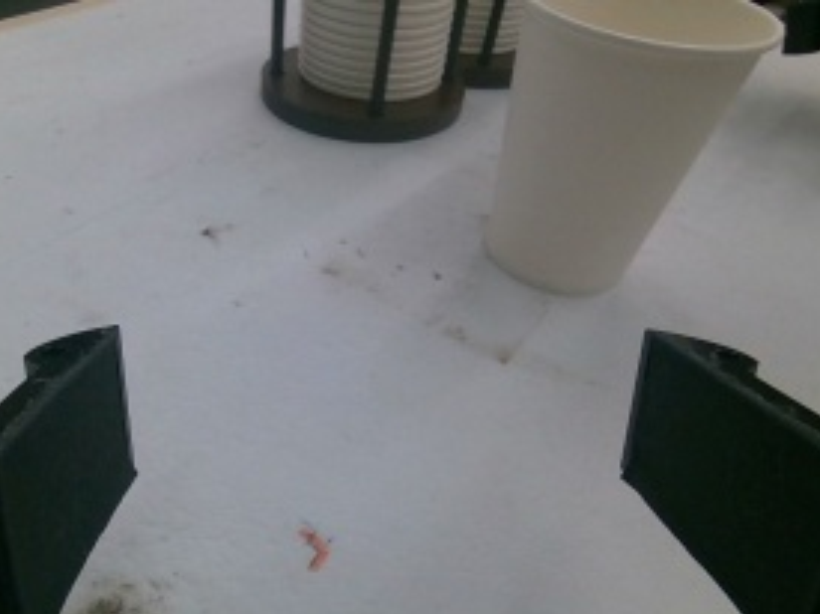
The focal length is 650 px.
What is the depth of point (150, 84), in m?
0.348
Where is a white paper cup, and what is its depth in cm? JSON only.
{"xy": [633, 67], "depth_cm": 17.6}
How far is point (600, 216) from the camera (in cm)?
21.3
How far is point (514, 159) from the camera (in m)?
0.219
